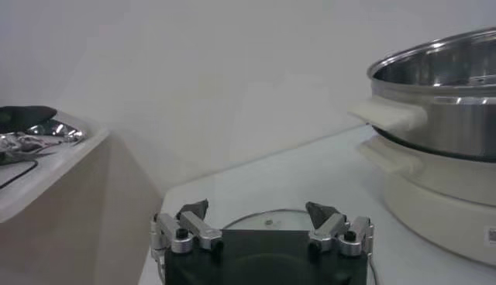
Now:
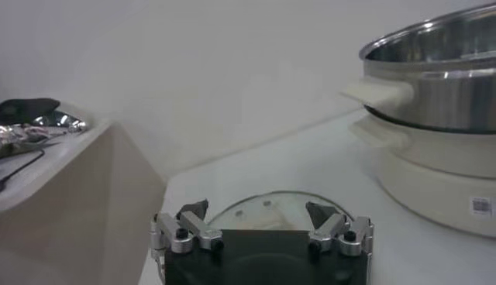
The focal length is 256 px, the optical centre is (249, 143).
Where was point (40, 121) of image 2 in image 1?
[35, 130]
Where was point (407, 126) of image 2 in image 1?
[418, 150]
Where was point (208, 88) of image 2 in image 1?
[209, 100]
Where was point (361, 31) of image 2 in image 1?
[365, 48]
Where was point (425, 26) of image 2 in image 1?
[433, 46]
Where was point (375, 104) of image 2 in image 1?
[387, 127]
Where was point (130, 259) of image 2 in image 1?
[122, 274]
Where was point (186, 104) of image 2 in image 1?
[186, 115]
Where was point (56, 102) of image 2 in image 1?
[53, 111]
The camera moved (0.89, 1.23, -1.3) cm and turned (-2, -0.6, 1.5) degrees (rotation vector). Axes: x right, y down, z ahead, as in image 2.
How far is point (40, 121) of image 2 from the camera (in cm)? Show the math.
Match in image 1: (35, 130)
Lens distortion: small
Corrected for the turn = (35, 130) rotated by (2, 0.6, -1.5) degrees = (39, 127)
Shift in y = 127 - 121 = 6 px, too small to triangulate
Estimated depth ≈ 55.4 cm
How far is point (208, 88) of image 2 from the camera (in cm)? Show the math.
Match in image 1: (209, 100)
Lens distortion: small
Corrected for the turn = (209, 100) rotated by (2, 0.6, -1.5) degrees = (210, 92)
Shift in y = 92 - 88 = 4 px, too small to triangulate
Estimated depth ≈ 63.4 cm
